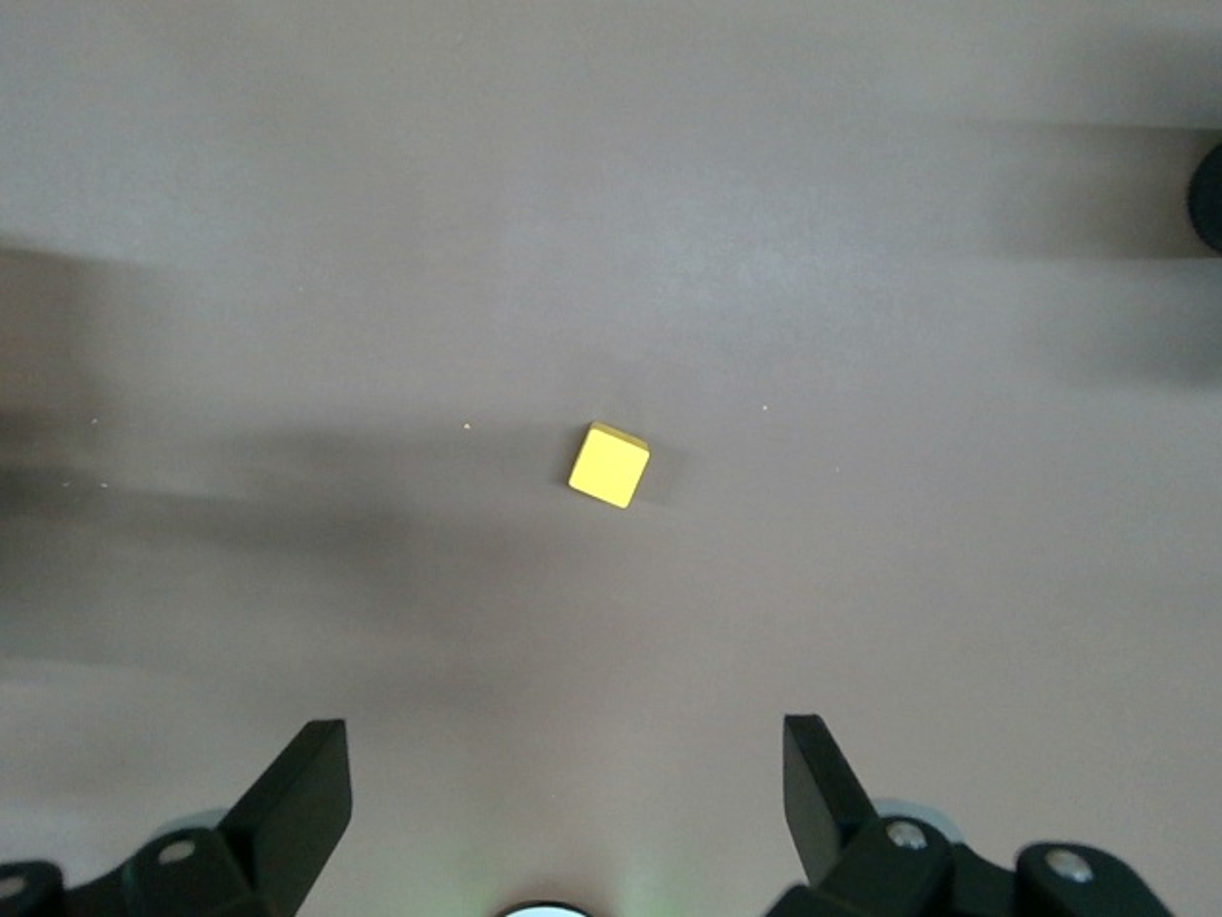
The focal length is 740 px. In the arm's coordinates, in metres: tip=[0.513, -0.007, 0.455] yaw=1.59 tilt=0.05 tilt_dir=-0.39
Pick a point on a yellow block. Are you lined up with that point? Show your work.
Yellow block: pixel (608, 469)
Where the gripper would land: (607, 452)
Gap right in the image ~ 0.001 m
Gap up in the image ~ -0.012 m
Image right, in the arm's axes = (cos(yaw), sin(yaw)) = (cos(1.59), sin(1.59)) = (-0.019, 1.000)
Image up, in the arm's axes = (-sin(yaw), cos(yaw)) = (-1.000, -0.019)
Move = gap right * image right + gap up * image up = 0.001 * (-0.019, 1.000) + (-0.012) * (-1.000, -0.019) = (0.012, 0.001) m
New position = tip + move = (0.513, -0.007) + (0.012, 0.001) = (0.525, -0.006) m
Distance to move = sqrt(0.012**2 + 0.001**2) = 0.012 m
Lined up (within 0.02 m)? 0.012 < 0.02, so yes
